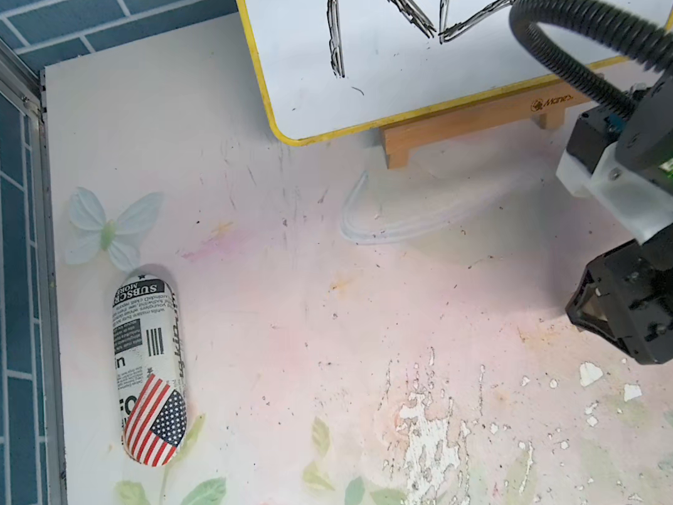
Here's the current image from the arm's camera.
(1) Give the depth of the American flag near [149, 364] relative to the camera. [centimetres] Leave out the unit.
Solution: 35.7
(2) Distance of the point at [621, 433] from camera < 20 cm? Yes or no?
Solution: No.
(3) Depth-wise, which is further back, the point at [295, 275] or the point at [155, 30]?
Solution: point at [155, 30]
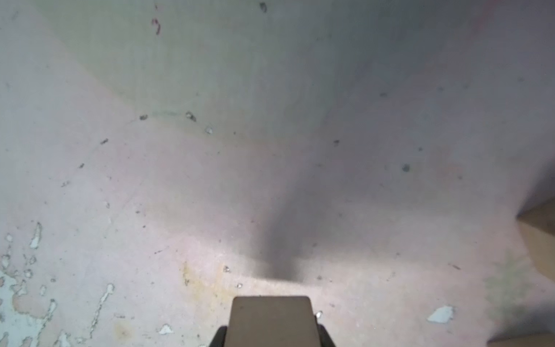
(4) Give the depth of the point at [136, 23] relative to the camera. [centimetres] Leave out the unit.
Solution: 10.1
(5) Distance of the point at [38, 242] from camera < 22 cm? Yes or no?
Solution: Yes.
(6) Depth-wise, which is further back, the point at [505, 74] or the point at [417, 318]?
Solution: point at [417, 318]
